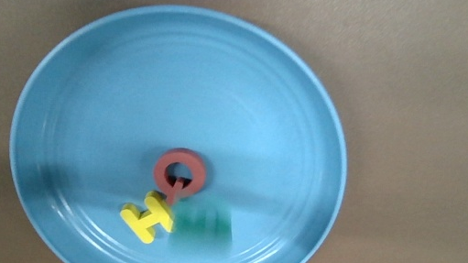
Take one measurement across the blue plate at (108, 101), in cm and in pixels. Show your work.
True span ≈ 19.4 cm
Edge pixels: (16, 109), (340, 203)
Span in pixels = √((340 - 16)² + (203 - 109)²) = 337 px
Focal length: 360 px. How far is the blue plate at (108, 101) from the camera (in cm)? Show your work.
Distance = focal length · true span / span in pixels = 360 · 19.4 / 337 = 20.7 cm
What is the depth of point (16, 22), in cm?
20.2
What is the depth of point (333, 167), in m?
0.21
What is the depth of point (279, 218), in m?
0.23
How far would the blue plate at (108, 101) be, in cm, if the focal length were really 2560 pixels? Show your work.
Distance = focal length · true span / span in pixels = 2560 · 19.4 / 337 = 147.4 cm
